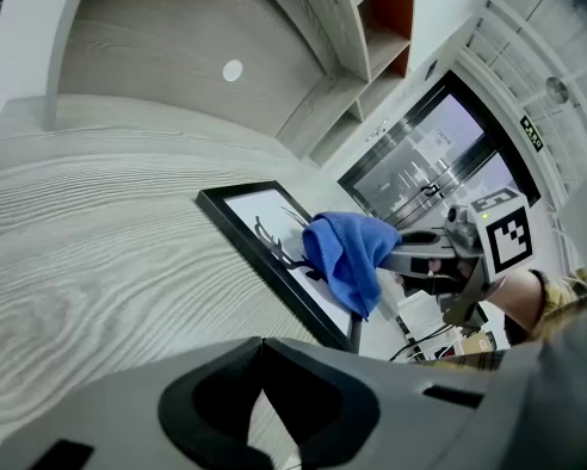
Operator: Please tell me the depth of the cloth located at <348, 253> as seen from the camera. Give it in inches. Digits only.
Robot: 7.1
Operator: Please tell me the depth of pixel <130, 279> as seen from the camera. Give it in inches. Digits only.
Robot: 2.8
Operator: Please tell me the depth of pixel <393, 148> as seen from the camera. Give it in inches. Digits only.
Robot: 83.1
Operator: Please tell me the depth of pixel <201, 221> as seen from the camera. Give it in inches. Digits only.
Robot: 5.3
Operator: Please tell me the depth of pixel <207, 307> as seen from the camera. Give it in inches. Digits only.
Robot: 3.7
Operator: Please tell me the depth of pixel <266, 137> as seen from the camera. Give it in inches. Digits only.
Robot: 21.1
